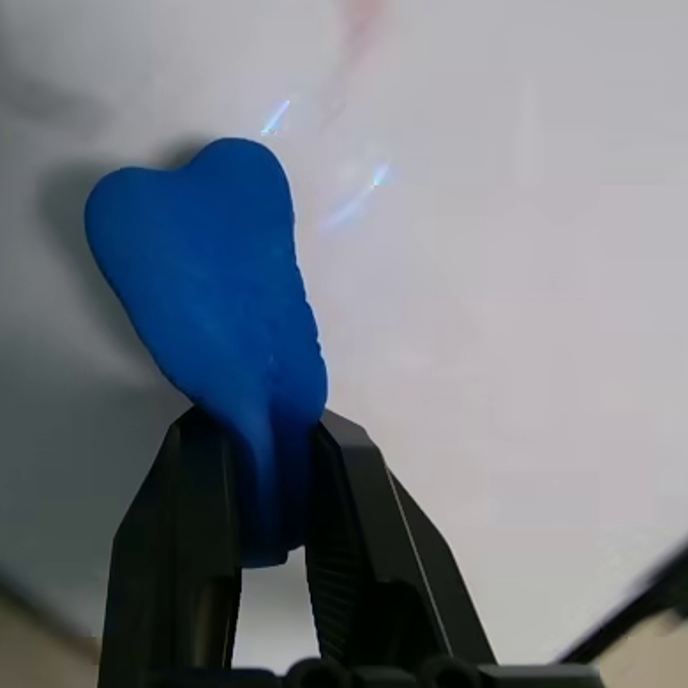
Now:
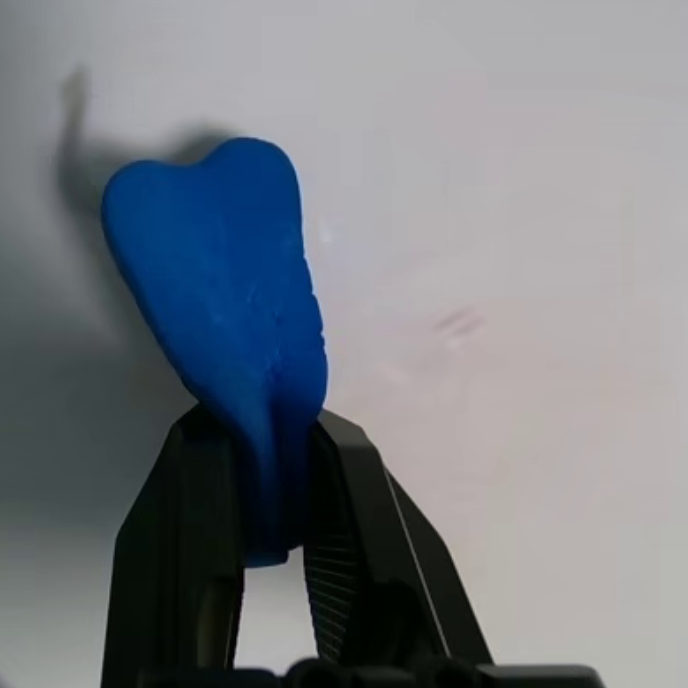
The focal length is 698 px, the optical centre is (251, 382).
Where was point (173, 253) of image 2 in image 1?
moved
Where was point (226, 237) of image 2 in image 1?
moved
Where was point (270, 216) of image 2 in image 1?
moved
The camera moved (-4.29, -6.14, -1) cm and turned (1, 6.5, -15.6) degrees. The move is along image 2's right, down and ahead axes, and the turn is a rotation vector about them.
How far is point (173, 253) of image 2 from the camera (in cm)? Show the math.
In image 1: it moved, so can't triangulate
Estimated depth ≈ 11.1 cm
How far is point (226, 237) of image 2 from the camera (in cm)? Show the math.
In image 1: it moved, so can't triangulate
Estimated depth ≈ 11.5 cm
